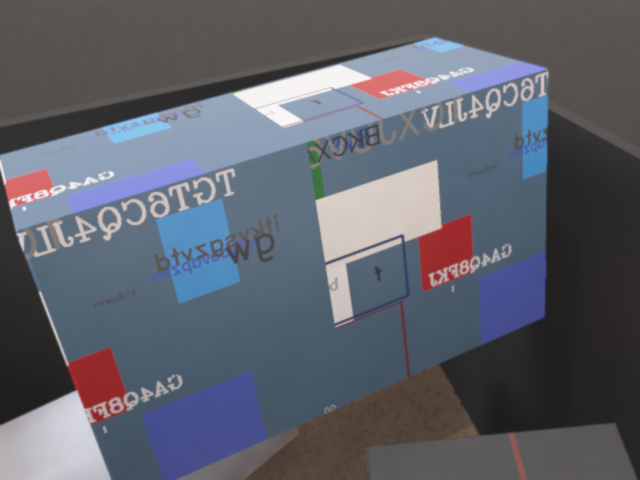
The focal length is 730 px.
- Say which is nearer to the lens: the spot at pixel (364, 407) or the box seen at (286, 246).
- The box seen at (286, 246).
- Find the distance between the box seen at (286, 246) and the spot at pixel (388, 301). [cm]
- Approx. 4.5cm.
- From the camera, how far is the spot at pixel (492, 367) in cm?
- Approx. 40.6cm.
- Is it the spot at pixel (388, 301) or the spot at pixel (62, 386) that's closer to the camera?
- The spot at pixel (388, 301).
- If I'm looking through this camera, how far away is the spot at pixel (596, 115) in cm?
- Approx. 288.8cm.
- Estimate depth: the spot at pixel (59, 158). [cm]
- Approx. 22.1cm.
